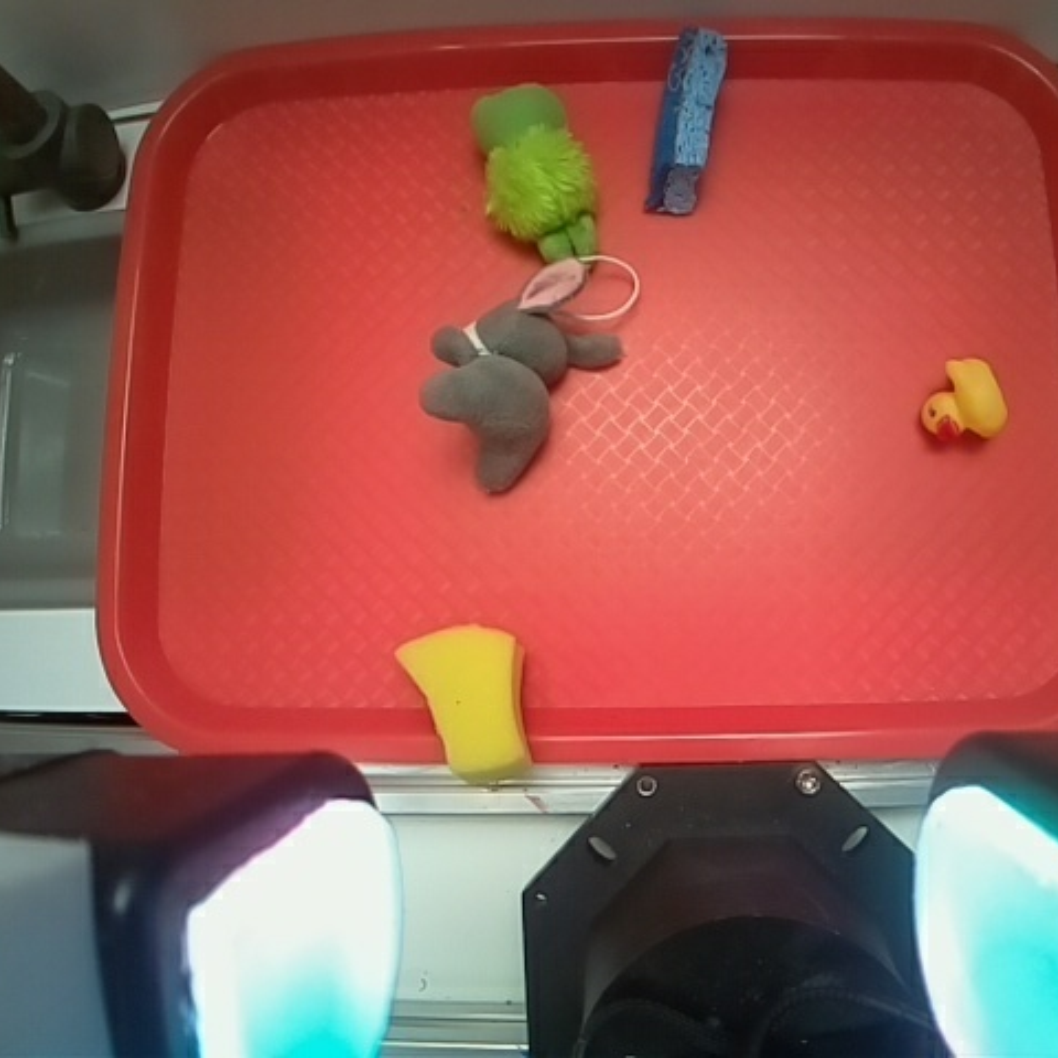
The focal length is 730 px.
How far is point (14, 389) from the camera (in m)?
0.313
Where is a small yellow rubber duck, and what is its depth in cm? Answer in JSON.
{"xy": [966, 402], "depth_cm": 27.3}
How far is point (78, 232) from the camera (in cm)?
31.9
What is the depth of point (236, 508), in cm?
30.1
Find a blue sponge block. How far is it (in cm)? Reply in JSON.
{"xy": [686, 122], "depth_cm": 28.5}
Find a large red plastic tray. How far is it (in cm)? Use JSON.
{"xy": [1017, 289], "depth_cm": 30.0}
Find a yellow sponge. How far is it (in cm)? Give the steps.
Location: (468, 697)
Edge pixels: (454, 626), (478, 781)
Size in pixels = √((478 − 454)² + (781 − 626)²) = 157 px
True size ≈ 5.6 cm
Depth = focal length × true size / size in pixels = 730 × 5.6 / 157 = 26.0 cm
